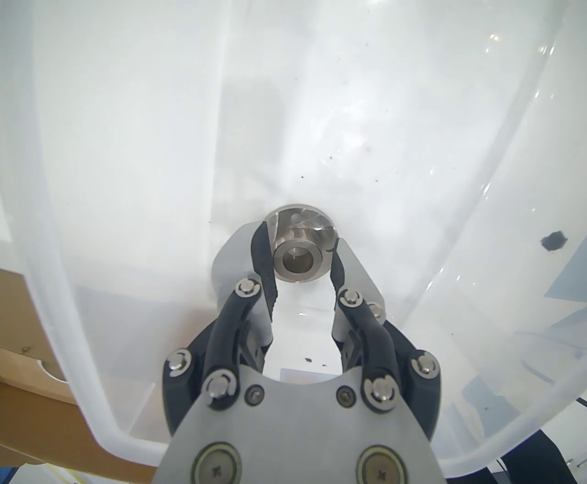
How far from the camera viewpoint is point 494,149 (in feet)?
0.422

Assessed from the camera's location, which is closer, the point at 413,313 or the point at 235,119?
the point at 235,119

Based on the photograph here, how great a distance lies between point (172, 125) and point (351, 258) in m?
0.124

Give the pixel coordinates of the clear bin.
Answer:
(69, 320)

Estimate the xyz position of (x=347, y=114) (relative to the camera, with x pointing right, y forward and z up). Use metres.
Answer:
(0.032, 0.122, 0.072)

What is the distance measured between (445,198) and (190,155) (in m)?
0.166

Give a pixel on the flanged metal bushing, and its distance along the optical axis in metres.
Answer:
[300,257], 0.142 metres

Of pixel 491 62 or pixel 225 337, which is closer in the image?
pixel 225 337

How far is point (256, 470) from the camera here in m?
0.045

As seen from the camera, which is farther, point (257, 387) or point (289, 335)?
point (289, 335)

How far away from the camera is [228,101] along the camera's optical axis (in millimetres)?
118

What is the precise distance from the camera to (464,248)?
0.160 metres

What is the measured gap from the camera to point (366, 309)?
8.8 centimetres

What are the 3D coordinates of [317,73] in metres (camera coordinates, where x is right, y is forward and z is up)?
(0.014, 0.113, 0.090)

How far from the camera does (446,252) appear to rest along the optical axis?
0.532 feet

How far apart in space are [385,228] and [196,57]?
0.150 metres

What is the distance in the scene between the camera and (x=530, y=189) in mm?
139

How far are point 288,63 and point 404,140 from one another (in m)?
0.078

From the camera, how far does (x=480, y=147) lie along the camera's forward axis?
0.421 feet
